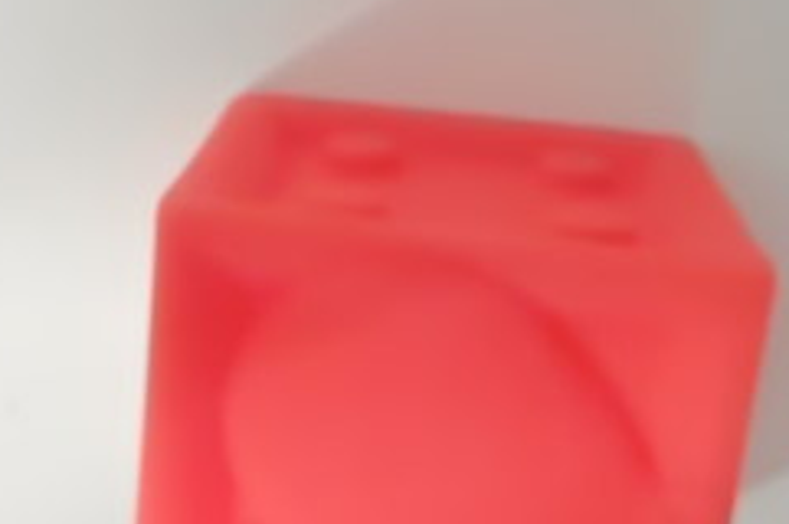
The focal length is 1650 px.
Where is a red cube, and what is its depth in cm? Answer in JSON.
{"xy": [456, 378], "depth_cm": 14.8}
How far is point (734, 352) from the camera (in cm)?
14.7
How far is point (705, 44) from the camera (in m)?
0.186
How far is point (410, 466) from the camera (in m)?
0.150
